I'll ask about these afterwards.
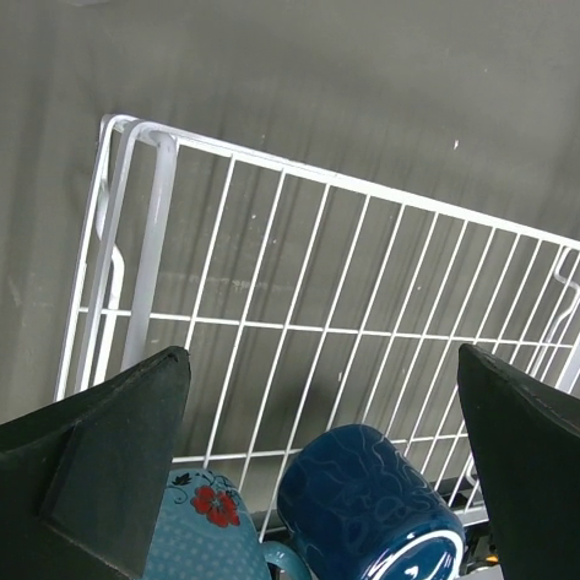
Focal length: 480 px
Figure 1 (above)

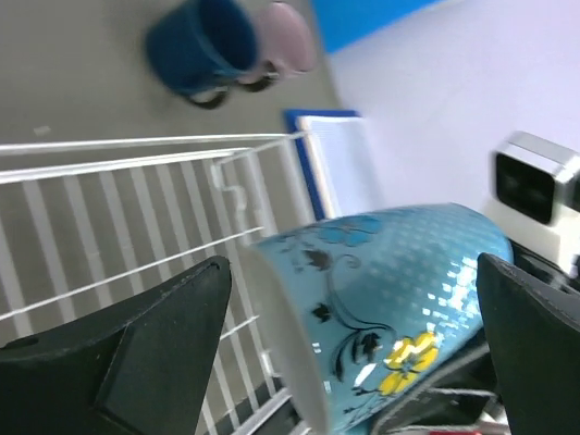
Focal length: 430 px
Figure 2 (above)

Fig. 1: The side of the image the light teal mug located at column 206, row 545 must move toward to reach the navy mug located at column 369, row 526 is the right.
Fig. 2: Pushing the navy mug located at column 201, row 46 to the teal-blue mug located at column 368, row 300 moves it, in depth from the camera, closer
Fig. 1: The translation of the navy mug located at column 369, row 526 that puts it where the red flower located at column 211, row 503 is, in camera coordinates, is 0.081m to the left, 0.014m up and 0.003m back.
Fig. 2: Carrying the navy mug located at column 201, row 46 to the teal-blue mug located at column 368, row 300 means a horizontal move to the right in the frame.
